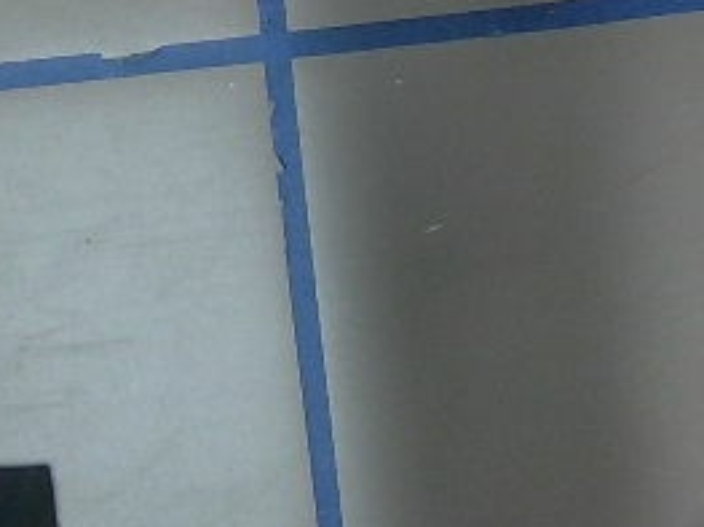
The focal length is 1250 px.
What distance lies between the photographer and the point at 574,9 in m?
0.444

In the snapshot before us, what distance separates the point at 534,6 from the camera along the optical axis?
444mm

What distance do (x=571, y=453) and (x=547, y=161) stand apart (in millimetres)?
115

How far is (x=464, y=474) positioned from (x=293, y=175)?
134mm

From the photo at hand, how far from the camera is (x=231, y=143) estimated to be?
0.455 m

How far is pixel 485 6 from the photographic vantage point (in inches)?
17.47

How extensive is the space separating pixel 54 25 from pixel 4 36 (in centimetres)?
1.9

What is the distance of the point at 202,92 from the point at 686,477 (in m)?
0.237

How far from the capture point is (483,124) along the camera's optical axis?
454 millimetres

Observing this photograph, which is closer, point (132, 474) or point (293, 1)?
point (293, 1)

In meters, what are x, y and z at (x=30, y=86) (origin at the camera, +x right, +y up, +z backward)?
(-0.116, 0.064, -0.449)

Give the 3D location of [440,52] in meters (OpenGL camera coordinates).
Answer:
(0.032, 0.076, -0.447)

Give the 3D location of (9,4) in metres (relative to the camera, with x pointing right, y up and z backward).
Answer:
(-0.122, 0.093, -0.441)

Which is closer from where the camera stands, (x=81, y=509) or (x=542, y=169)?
(x=542, y=169)

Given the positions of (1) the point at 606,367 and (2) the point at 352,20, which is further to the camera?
(1) the point at 606,367

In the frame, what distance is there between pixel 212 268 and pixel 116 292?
0.123 ft

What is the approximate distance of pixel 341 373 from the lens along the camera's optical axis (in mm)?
478

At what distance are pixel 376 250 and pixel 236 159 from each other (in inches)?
2.42

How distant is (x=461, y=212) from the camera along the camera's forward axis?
46.3 cm

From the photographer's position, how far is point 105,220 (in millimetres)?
462

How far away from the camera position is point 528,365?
47.8 centimetres
